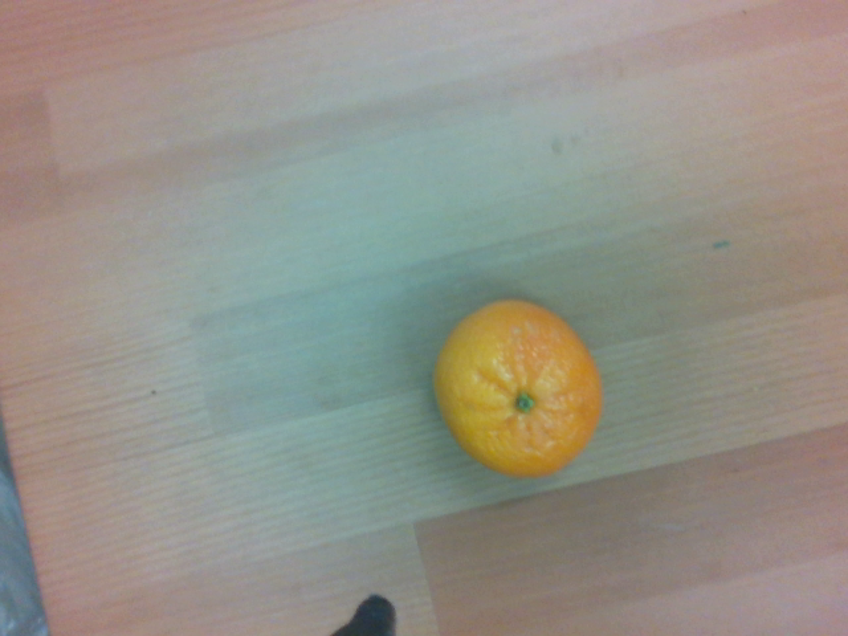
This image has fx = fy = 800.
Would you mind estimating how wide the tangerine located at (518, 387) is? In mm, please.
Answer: It measures about 49 millimeters.
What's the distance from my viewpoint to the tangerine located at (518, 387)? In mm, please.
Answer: The tangerine located at (518, 387) sits about 218 millimeters away.
